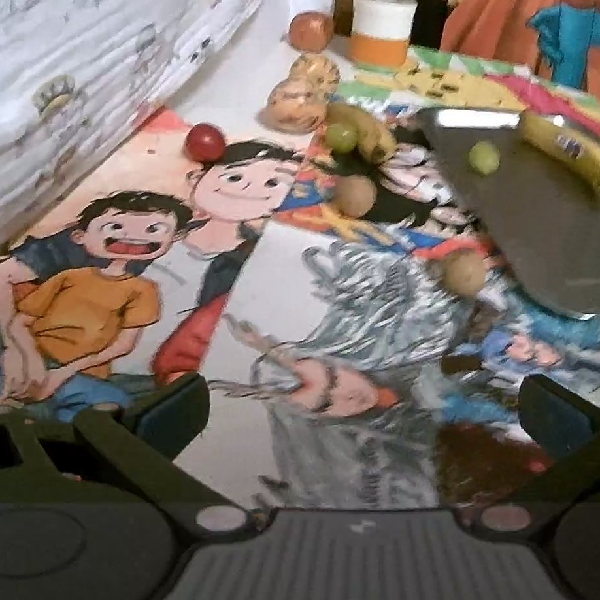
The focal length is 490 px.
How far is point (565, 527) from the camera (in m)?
0.05
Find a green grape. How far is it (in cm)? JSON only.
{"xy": [483, 157], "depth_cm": 39.3}
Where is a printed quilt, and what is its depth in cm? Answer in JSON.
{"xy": [33, 3], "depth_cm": 17.4}
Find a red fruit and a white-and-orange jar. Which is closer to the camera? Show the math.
Red fruit: at (204, 142), depth ~ 34.5 cm
White-and-orange jar: at (384, 25), depth ~ 57.6 cm
Compare the depths: 34.5 < 57.6
Closer to the camera: red fruit
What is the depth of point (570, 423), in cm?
10.3
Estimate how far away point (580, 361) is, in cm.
24.0
